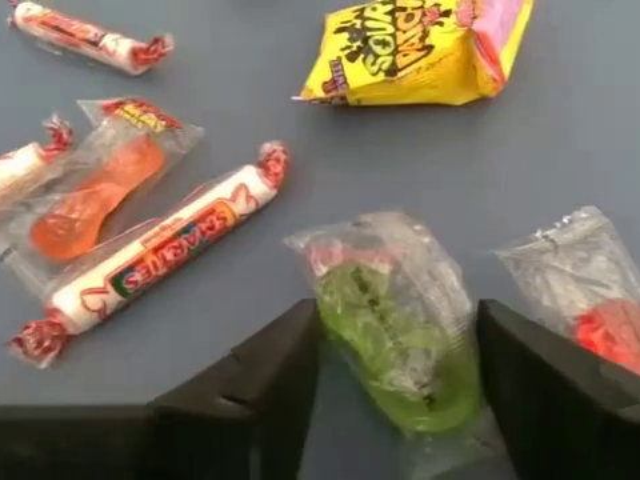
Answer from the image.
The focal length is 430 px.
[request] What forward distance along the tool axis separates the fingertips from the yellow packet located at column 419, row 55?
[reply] About 5.2 cm.
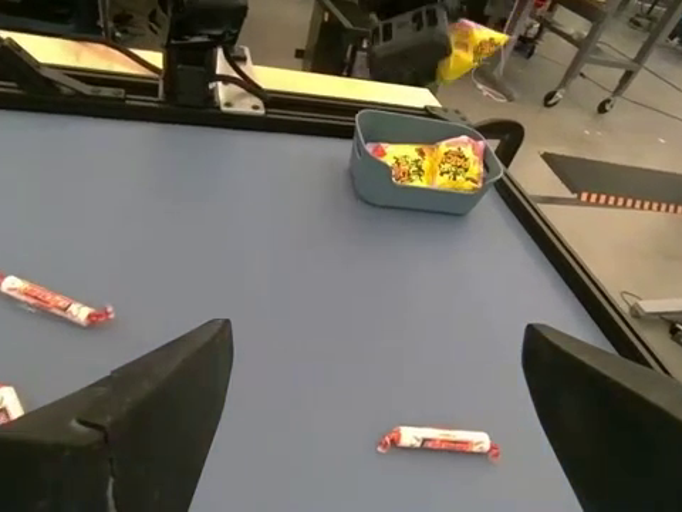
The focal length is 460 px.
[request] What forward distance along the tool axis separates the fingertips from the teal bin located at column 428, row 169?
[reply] About 39.4 cm.
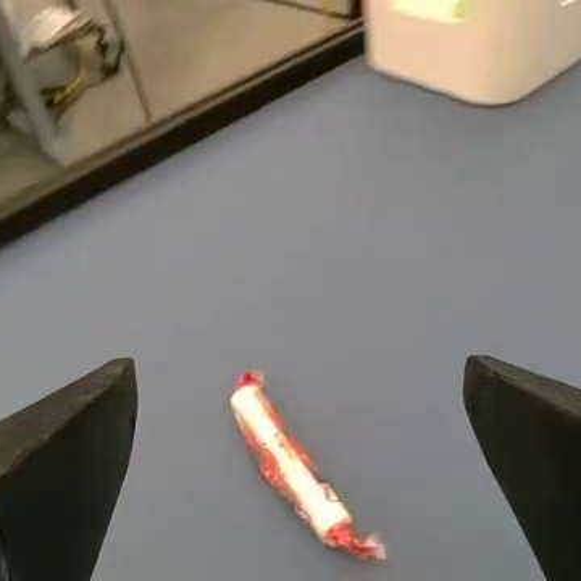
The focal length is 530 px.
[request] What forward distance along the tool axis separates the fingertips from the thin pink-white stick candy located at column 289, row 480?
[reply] About 4.9 cm.
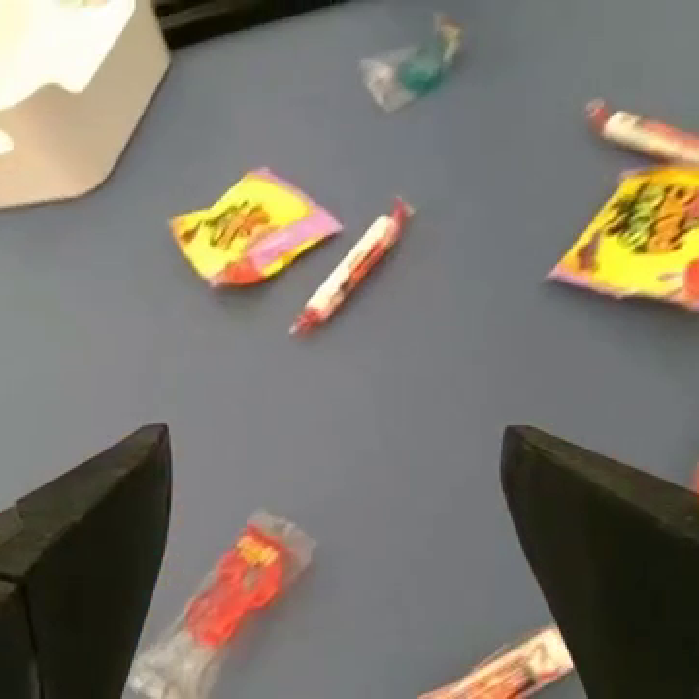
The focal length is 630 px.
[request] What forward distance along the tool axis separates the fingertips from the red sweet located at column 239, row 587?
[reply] About 9.4 cm.
